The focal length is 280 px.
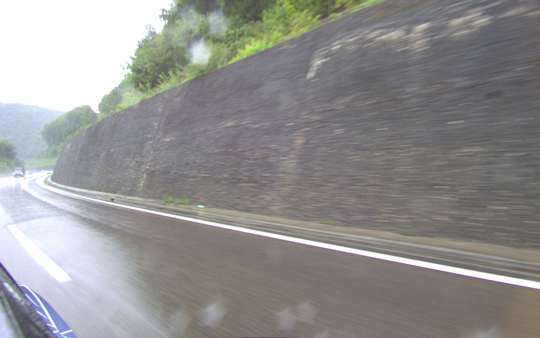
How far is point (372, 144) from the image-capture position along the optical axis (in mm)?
7000

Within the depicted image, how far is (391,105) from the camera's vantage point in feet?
22.8

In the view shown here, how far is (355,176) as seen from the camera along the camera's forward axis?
7.10 meters

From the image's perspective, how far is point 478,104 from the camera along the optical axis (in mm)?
5825

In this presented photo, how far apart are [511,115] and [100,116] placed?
3147 centimetres

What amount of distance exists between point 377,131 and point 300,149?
2.26 m

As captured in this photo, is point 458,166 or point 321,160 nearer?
point 458,166

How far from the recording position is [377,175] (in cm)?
674

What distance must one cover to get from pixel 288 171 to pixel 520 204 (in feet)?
17.2

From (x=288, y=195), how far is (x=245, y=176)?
2.12 m

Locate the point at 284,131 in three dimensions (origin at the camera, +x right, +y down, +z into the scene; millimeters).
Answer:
(596, -1159, 9044)

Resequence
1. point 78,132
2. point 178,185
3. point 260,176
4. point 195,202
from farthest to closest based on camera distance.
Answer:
point 78,132 → point 178,185 → point 195,202 → point 260,176

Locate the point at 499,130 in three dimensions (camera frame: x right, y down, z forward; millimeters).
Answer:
(4520, -696, 5419)

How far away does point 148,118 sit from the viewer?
56.8ft

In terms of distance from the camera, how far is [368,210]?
6612 millimetres

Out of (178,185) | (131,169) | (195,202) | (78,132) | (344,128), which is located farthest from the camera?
(78,132)

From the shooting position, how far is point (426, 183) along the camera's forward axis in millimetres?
5991

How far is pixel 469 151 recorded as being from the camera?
566 cm

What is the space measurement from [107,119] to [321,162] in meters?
23.3

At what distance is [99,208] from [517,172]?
13.8 meters

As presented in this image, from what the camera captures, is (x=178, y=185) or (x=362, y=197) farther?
(x=178, y=185)

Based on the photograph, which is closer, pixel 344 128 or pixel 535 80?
pixel 535 80

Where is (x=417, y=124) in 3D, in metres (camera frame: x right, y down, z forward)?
(3.49, -0.97, 6.44)
